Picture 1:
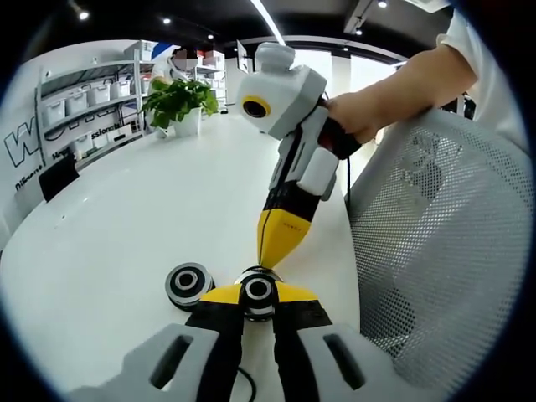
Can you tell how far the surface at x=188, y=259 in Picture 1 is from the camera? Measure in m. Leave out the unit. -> 0.166
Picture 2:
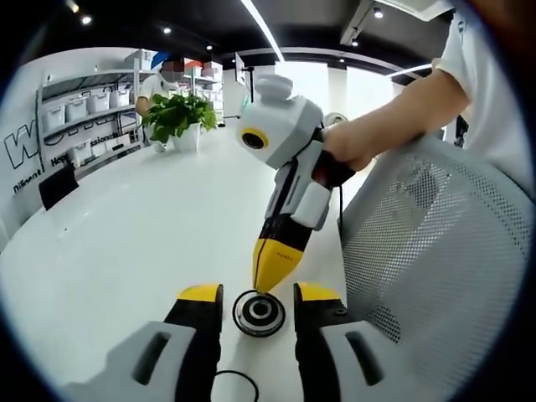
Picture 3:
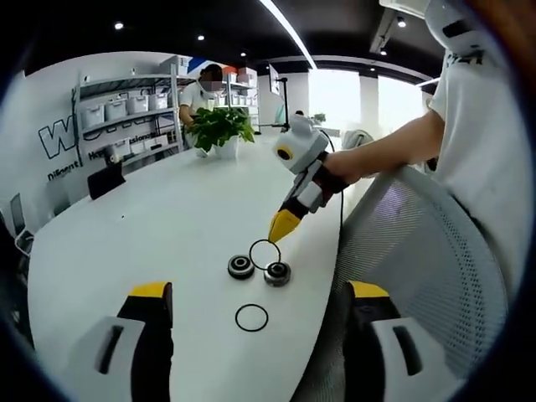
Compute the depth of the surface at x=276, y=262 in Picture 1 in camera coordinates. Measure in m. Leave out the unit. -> 0.129
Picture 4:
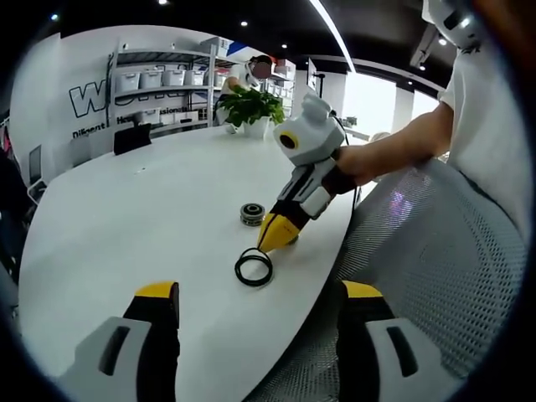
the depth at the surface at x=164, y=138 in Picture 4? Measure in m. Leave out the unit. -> 0.919
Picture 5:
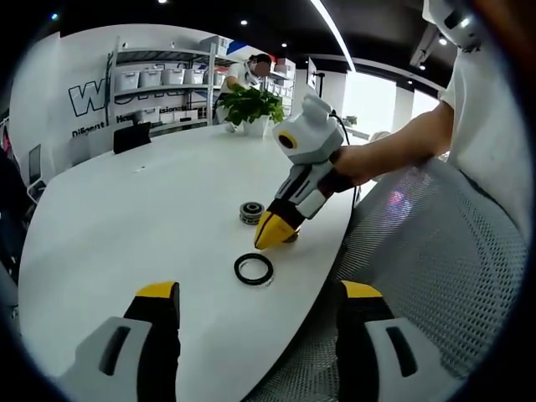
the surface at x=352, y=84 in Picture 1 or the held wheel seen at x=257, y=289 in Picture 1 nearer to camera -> held wheel seen at x=257, y=289 in Picture 1
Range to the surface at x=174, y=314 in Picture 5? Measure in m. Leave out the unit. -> 0.073
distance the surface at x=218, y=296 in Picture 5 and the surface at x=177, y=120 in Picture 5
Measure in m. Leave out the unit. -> 2.729
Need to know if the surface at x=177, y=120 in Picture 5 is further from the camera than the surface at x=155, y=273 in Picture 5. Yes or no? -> Yes
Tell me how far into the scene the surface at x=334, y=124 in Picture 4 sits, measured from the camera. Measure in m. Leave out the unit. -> 0.186
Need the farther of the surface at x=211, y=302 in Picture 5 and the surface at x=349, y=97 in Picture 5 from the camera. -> surface at x=349, y=97 in Picture 5
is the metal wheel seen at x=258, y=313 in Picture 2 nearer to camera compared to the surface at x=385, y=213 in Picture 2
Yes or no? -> Yes
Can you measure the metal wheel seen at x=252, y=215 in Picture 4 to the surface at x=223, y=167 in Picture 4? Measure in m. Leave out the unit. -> 0.273
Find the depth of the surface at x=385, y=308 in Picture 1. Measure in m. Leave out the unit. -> 0.129
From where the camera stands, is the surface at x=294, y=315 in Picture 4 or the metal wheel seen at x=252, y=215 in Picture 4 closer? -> surface at x=294, y=315 in Picture 4
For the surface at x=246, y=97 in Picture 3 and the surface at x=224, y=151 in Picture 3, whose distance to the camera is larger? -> surface at x=246, y=97 in Picture 3
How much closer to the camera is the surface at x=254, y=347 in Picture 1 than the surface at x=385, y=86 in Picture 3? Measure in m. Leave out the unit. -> 3.623
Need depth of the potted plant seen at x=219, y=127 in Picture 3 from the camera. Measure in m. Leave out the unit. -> 0.816
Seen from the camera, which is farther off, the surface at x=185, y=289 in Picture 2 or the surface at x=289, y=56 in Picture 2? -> surface at x=289, y=56 in Picture 2
